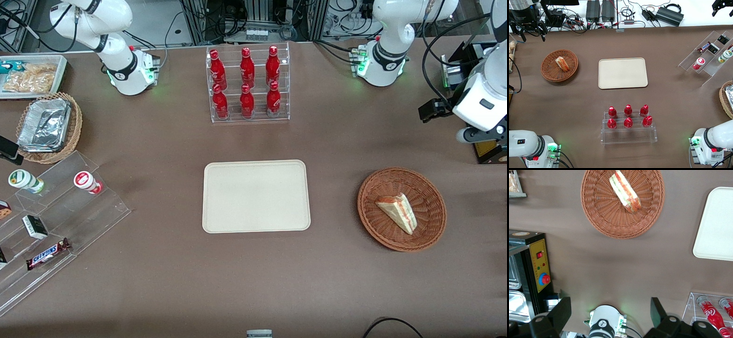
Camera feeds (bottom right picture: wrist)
The along-axis distance from the fingertips to the sandwich at pixel [625, 191] works out to 28.9 cm.
To center on the basket at pixel [600, 211], the arm must translate left.
The camera depth at the basket at pixel [600, 211] is 54.0 cm.
For a straight-on approach to the sandwich at pixel [625, 191], shift the end effector 2.4 cm to the right and 20.6 cm up.
